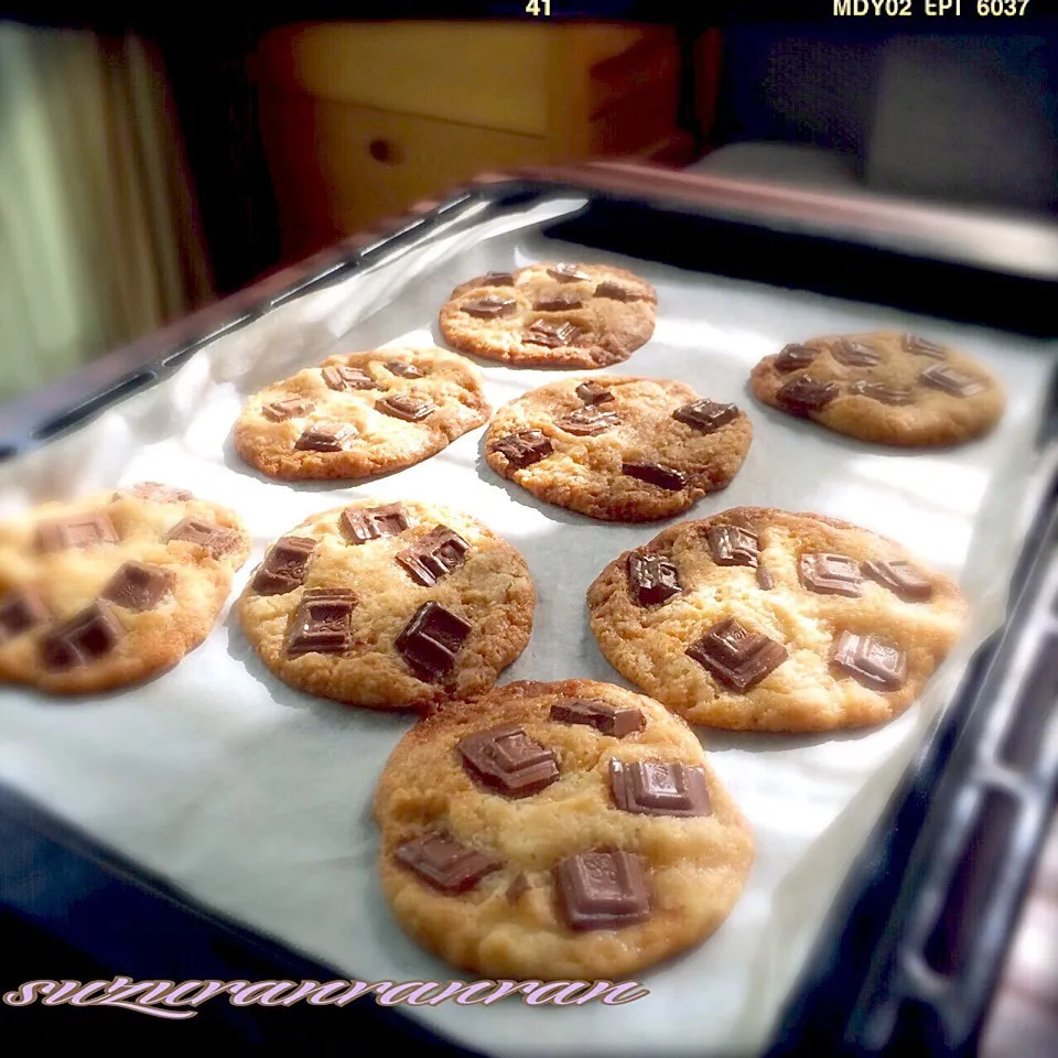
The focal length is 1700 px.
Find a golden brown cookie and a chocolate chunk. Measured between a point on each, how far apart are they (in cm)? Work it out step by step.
Golden brown cookie: pixel (776, 623), depth ≈ 40.5 cm
Chocolate chunk: pixel (445, 862), depth ≈ 34.3 cm
Difference across the image ≈ 8.8 cm
Depth difference = 40.5 - 34.3 = 6.2 cm
Straight-line distance = √(difference across the image² + depth difference²) = √(8.8² + 6.2²) = 10.8 cm
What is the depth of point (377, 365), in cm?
51.0
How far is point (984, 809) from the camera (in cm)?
31.5
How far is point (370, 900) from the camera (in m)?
0.34
